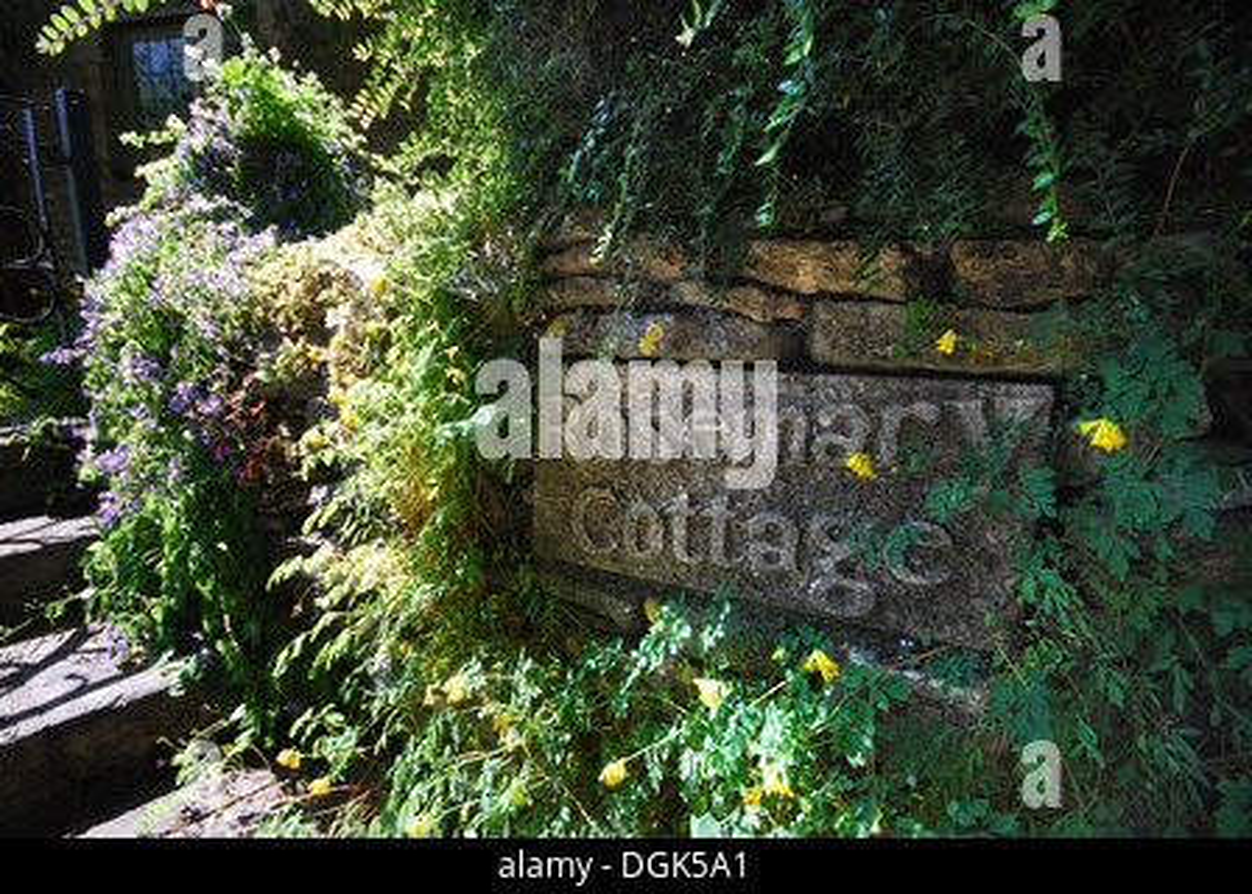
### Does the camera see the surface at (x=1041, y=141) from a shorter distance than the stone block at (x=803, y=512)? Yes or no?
yes

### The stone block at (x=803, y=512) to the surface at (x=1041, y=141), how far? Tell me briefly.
Somewhere around 41.2 cm.

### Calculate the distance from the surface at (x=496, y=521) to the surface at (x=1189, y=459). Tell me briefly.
They're about 78.1 cm apart.

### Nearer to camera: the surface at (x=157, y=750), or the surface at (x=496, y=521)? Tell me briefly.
The surface at (x=496, y=521) is closer.

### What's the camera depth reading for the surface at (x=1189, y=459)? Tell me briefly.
Somewhere near 66.0 cm.

